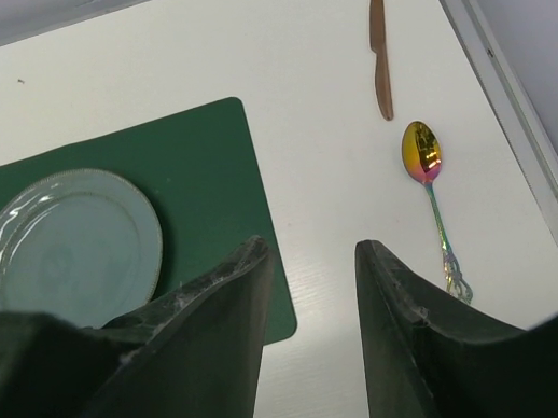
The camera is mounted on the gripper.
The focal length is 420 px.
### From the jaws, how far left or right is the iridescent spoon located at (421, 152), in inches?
4.4 to the right

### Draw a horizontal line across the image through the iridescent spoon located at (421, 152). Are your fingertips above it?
no

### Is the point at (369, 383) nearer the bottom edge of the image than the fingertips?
yes

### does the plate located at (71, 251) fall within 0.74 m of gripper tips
yes

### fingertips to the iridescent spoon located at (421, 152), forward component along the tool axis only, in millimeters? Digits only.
249

